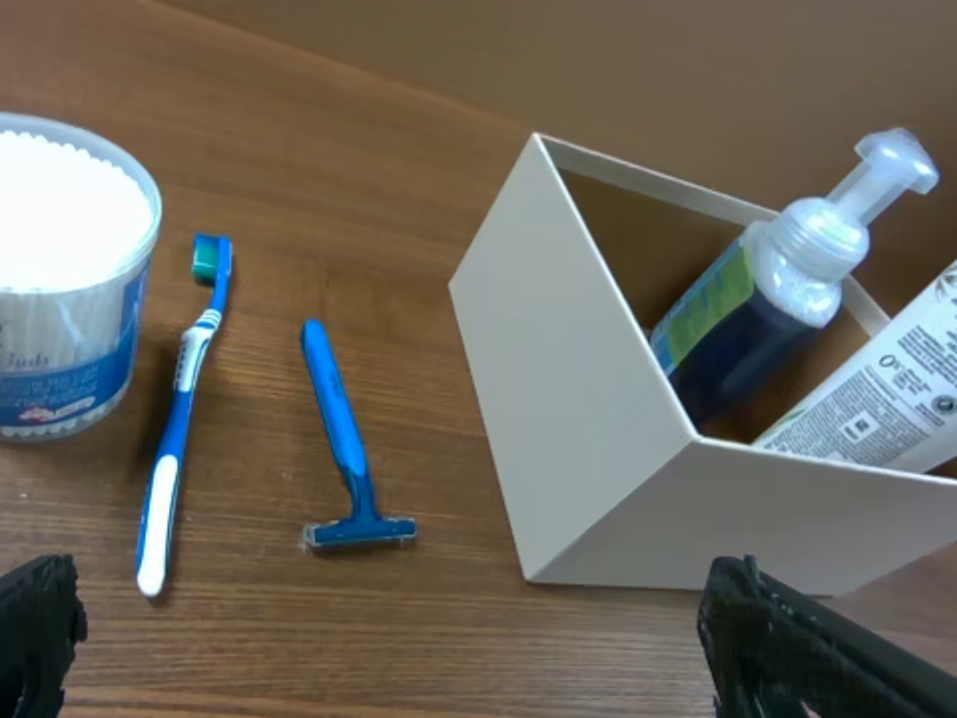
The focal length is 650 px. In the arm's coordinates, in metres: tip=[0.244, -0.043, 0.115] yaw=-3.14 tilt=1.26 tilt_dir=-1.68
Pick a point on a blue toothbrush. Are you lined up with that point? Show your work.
Blue toothbrush: pixel (214, 248)
Spot straight below the gripper: below the image
Error right in the image ~ -0.053 m
Error up in the image ~ 0.221 m
Image right, in the arm's axes = (cos(yaw), sin(yaw)) = (cos(-3.14), sin(-3.14)) = (-1.000, -0.002)
Image up, in the arm's axes = (-sin(yaw), cos(yaw)) = (0.002, -1.000)
Move = error right * image right + error up * image up = -0.053 * (-1.000, -0.002) + 0.221 * (0.002, -1.000) = (0.053, -0.221) m
Goal = tip + move = (0.244, -0.043) + (0.053, -0.221) = (0.297, -0.264) m
Length of the move = sqrt(0.053**2 + (-0.221)**2) = 0.227 m
Lined up (within 0.02 m)? 0.227 >= 0.02, so no
